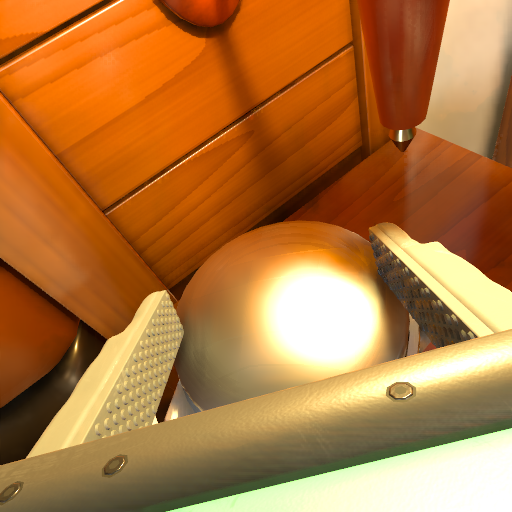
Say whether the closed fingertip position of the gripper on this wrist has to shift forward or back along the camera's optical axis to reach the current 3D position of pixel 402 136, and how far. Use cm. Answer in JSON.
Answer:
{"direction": "forward", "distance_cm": 4.9}

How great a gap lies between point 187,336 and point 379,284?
0.302ft

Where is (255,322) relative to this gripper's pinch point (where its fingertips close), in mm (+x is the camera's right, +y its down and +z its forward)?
(-8, 18, -2)

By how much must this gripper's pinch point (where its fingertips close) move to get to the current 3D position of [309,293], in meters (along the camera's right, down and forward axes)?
(0.017, 0.005, -0.001)

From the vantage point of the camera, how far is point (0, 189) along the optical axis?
307mm

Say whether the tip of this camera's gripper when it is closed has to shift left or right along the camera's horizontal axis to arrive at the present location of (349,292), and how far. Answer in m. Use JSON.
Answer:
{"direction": "right", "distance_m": 0.034}

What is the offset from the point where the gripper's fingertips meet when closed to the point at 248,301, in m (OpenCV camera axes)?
(-0.011, 0.010, 0.006)

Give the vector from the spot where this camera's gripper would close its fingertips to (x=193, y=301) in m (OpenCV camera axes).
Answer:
(-0.039, 0.011, 0.015)

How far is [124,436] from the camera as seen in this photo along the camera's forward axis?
76mm

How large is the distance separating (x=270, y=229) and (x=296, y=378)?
0.09 metres

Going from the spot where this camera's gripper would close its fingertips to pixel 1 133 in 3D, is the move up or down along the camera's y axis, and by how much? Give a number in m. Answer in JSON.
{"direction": "up", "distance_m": 0.100}

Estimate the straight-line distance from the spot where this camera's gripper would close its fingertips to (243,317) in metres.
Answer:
0.02

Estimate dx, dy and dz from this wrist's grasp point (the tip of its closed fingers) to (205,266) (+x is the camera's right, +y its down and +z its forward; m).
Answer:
(-0.035, -0.006, 0.032)

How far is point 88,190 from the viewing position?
0.36m

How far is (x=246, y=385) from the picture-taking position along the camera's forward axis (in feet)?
0.55

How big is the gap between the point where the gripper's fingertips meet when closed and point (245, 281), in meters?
0.02

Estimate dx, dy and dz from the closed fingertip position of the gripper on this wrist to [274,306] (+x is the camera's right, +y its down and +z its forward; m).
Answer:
(0.001, 0.011, 0.000)

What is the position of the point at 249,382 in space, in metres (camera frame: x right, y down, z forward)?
(-0.003, 0.053, 0.167)

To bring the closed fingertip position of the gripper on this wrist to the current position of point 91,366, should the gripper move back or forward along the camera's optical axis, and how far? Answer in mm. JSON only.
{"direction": "back", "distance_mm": 51}

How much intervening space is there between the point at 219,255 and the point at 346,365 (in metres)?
0.09
